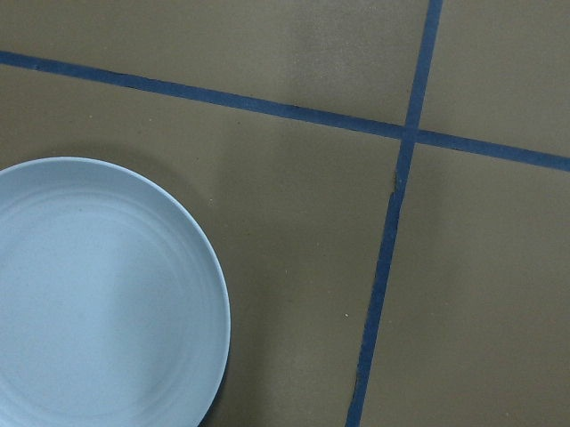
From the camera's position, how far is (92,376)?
30.4cm

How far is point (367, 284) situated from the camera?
1.007 feet

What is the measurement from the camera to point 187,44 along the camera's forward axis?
31.2 centimetres

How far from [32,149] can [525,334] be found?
0.395 m

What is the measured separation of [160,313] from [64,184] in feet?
0.382

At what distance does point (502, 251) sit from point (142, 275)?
0.268 m

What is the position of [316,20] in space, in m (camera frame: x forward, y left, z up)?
(0.311, -0.023, 0.145)

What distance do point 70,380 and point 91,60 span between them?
0.791ft

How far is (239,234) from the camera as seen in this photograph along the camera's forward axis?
30.9cm

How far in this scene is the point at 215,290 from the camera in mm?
292

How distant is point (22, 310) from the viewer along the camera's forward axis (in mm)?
302

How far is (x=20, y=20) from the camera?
1.030 ft

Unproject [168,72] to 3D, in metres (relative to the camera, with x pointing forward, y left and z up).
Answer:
(0.312, 0.089, 0.106)

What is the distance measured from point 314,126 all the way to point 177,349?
0.194m

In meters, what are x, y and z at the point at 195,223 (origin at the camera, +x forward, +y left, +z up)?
(0.288, 0.063, -0.008)

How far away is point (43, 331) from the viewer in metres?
0.303

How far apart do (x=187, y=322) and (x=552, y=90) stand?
323 millimetres

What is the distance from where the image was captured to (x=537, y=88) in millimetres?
308
